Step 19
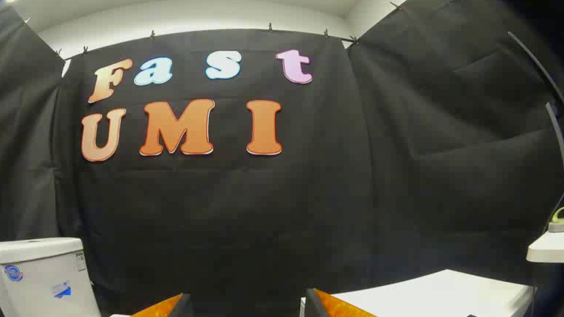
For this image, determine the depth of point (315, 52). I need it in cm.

137.7

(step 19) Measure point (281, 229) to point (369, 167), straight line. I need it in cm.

57.1

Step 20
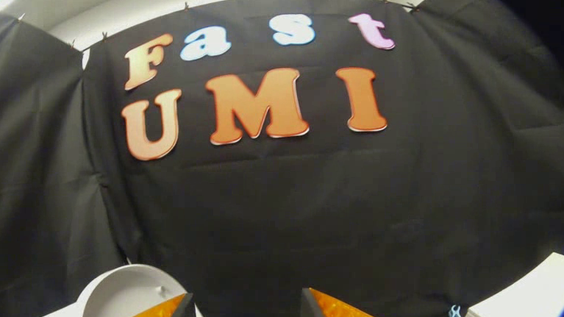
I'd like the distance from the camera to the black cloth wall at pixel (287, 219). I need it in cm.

87.2

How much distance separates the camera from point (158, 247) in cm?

91.3

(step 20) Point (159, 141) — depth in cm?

97.9

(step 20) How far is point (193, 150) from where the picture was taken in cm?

95.1

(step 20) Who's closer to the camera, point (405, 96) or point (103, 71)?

point (405, 96)

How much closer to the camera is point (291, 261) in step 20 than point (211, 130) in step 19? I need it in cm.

30.7

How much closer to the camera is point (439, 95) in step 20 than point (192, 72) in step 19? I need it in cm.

32.7

